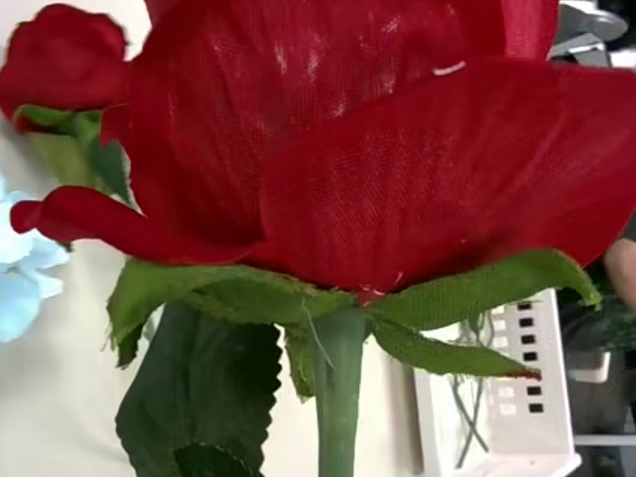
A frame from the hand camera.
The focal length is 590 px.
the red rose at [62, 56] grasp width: 7.1cm
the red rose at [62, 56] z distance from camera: 33.9cm
